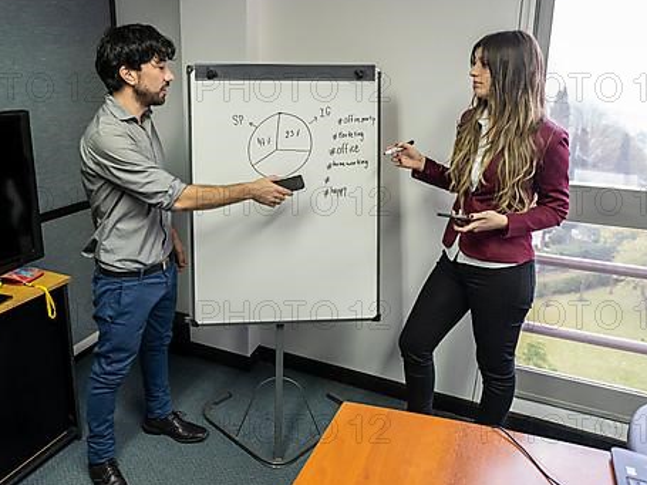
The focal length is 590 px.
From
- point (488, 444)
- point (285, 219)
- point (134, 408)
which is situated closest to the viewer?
point (488, 444)

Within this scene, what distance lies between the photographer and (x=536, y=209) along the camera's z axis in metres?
1.87

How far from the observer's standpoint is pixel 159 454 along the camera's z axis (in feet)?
7.71

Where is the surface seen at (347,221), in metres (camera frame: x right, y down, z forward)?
(0.09, -0.08, 2.22)

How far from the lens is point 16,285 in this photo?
7.03 feet

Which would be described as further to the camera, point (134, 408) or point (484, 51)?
point (134, 408)

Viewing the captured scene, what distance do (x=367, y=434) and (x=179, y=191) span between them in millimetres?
998

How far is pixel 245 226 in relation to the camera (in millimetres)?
2190

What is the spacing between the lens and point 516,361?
2.54 meters

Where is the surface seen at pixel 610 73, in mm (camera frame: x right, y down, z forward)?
(1042, -614, 2103)

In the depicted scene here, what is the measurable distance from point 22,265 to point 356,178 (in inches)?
49.8

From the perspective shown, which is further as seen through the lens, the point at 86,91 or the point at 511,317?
the point at 86,91

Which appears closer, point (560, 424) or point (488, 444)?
point (488, 444)

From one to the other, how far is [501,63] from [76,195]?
2004 millimetres

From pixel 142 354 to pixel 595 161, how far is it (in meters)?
1.90

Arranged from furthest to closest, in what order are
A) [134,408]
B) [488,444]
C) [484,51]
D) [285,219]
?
[134,408] > [285,219] > [484,51] > [488,444]

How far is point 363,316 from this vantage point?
230 cm

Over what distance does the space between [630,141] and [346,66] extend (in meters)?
1.08

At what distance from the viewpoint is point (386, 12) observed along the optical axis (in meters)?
2.36

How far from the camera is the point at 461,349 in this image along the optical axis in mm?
2564

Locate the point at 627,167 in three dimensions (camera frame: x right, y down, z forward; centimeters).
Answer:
(113, -28, 215)

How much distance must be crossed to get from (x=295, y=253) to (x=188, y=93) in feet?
2.26

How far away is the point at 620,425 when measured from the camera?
2.40m
